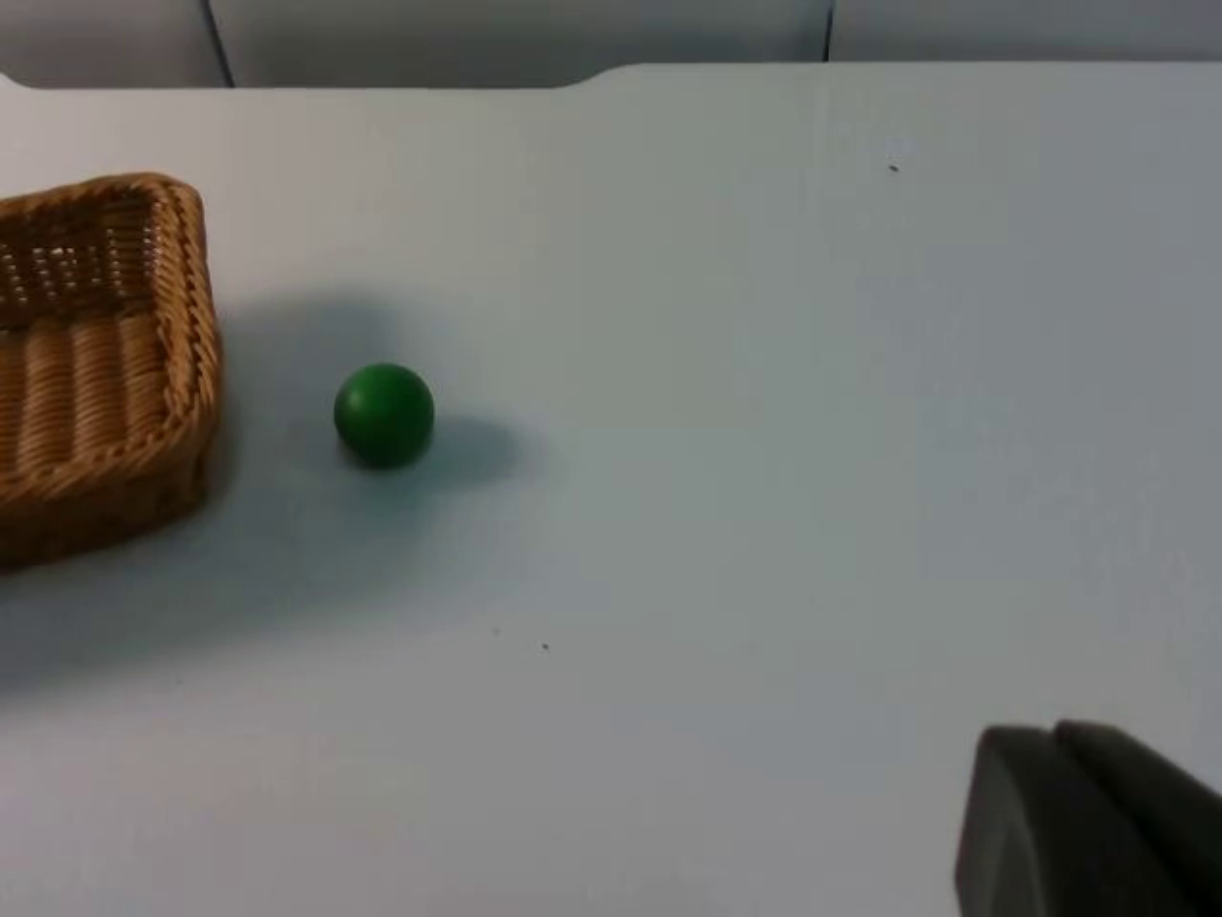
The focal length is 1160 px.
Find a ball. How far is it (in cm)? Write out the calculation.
Location: (384, 413)
Endpoints: (383, 363), (383, 469)
Apparent size = 469 - 363 = 106 px
Physical size ≈ 4.7 cm
Distance = focal length · physical size / apparent size = 1160 · 4.7 / 106 = 51.4 cm
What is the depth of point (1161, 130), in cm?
68.8
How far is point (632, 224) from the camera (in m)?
0.65
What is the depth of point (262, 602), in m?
0.48
